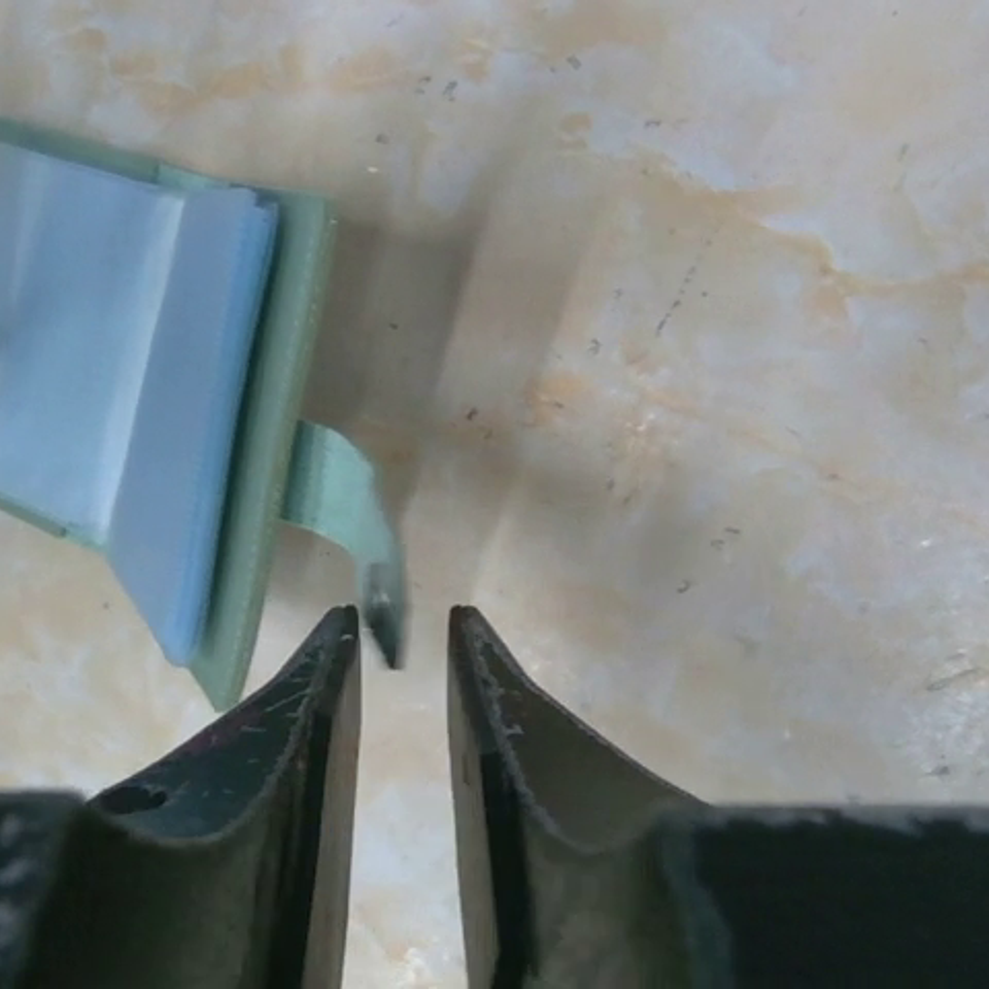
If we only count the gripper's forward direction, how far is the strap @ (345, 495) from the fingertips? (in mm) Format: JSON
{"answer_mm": 34}
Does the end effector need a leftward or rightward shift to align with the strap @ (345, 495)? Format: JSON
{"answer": "left"}
